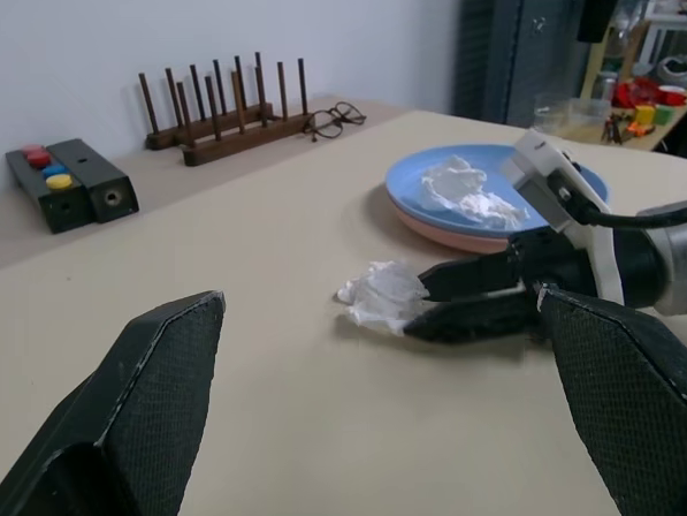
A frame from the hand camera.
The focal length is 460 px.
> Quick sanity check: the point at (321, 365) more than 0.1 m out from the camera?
Yes.
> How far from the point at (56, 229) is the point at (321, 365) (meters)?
Roughly 0.317 m.
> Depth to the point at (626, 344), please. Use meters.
Roughly 0.071 m.
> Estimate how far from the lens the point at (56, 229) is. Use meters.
Roughly 0.425 m.
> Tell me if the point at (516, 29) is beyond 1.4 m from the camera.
No.
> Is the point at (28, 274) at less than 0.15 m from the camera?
No.
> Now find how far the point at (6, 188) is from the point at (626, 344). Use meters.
Roughly 0.640 m.
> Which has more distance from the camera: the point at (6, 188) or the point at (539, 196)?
The point at (6, 188).
